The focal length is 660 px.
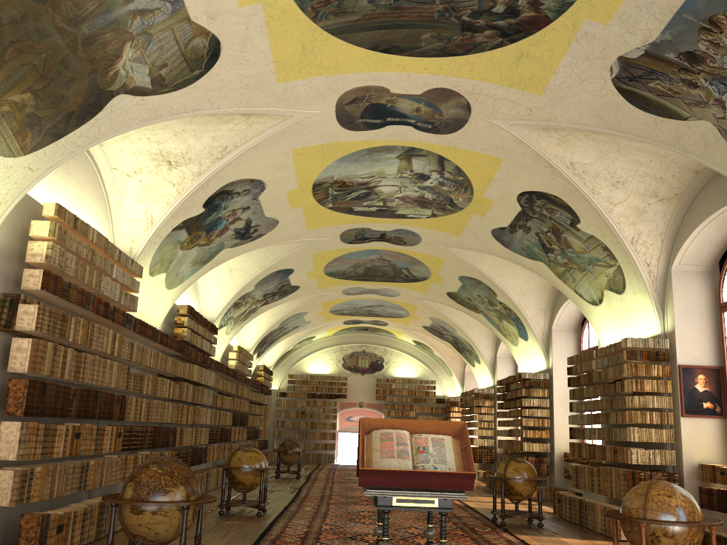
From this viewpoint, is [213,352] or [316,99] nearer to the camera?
[316,99]

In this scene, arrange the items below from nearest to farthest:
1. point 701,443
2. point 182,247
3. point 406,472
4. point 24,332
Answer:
point 406,472, point 24,332, point 701,443, point 182,247

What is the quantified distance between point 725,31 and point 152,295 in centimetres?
1207

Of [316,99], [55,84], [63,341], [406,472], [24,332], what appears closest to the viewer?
[406,472]

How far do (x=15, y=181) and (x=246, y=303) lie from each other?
14.0m

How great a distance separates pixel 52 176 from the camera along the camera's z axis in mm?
10435

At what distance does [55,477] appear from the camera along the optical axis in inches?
373

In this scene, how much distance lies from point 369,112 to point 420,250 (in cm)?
895

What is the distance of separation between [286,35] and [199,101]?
1819 mm

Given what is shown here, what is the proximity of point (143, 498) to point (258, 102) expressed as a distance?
657 centimetres

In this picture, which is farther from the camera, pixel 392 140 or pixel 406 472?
pixel 392 140

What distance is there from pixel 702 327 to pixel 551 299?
768 centimetres

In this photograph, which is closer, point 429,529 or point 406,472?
point 406,472

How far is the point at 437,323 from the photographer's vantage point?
30.0 meters

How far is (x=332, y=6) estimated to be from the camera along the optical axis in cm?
895

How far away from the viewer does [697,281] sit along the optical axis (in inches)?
520

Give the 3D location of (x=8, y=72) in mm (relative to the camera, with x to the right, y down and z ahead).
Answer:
(-3981, -2244, 7416)

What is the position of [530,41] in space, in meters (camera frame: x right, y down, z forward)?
(2.37, -3.29, 9.42)

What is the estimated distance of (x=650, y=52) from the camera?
28.7ft

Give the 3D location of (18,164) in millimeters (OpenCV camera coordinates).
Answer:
(-4461, -1393, 8531)

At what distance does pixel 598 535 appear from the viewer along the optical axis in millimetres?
12730

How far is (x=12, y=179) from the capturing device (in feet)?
28.1

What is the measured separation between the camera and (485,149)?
42.4 ft
